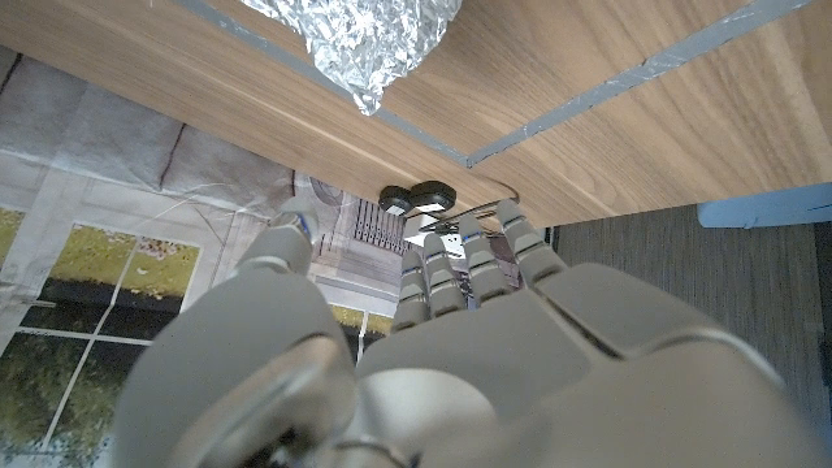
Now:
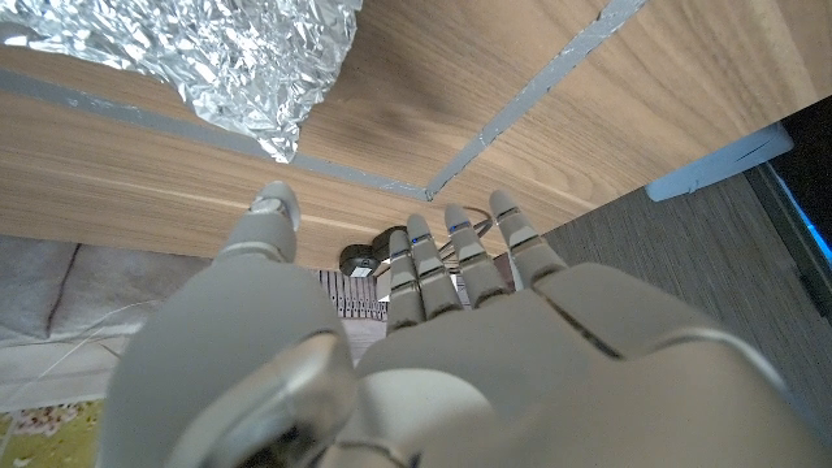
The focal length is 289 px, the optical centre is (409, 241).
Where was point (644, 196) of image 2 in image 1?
[692, 219]
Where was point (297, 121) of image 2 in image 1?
[383, 86]
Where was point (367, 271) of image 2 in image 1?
[400, 211]
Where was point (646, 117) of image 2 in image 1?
[675, 151]
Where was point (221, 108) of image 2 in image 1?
[331, 62]
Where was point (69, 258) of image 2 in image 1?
[177, 133]
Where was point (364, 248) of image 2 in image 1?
[403, 192]
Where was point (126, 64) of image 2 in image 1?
[275, 15]
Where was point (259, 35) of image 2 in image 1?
[372, 15]
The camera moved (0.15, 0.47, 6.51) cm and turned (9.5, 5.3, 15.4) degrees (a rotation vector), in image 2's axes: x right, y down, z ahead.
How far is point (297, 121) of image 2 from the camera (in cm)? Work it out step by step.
In image 1: (383, 86)
Lens distortion: small, but non-square pixels can throw off triangulation
Estimated depth ≈ 17.6 cm
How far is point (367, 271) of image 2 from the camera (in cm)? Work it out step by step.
In image 1: (400, 211)
Lens distortion: small
Without the rotation = (400, 211) rotated by (-9.5, -5.3, -15.4) degrees = (372, 266)
Disparity in x = 372 - 367 = 5 px, too small to triangulate
Estimated depth ≈ 44.7 cm
